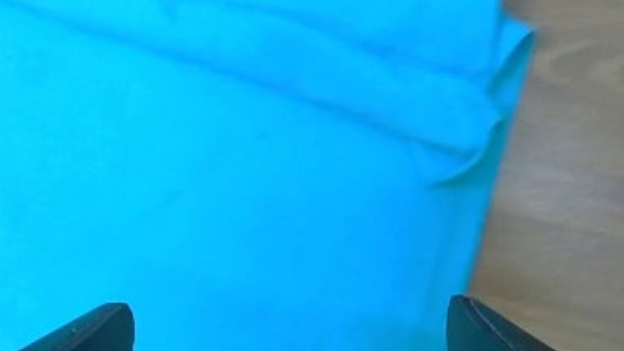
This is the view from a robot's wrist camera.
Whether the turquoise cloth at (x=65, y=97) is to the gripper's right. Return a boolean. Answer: False
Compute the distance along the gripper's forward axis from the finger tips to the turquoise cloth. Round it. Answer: Close to 0.15 metres.
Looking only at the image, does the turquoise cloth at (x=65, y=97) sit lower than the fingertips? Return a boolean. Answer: False.
